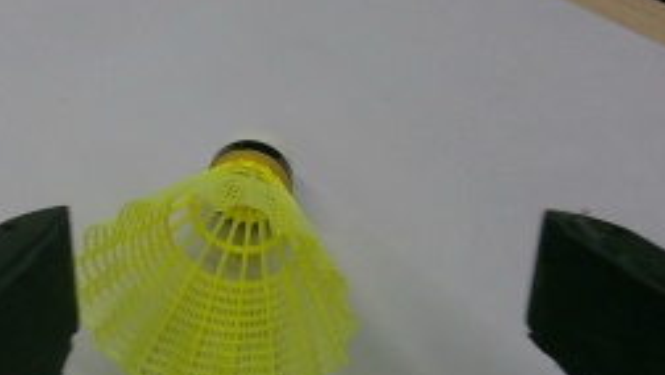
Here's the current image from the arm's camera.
Query: Could you estimate how far the yellow shuttlecock at (233, 283) is from the camera (inches)?
Result: ~6.4 inches
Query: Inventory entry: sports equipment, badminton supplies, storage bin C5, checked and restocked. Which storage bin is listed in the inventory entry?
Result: Bin C5
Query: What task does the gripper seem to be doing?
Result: Reaching to pick something up
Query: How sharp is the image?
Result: Somewhat soft and low-resolution
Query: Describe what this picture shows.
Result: A yellow plastic shuttlecock with a dark-banded base lies on a pale, plain surface between two dark gripper fingers.
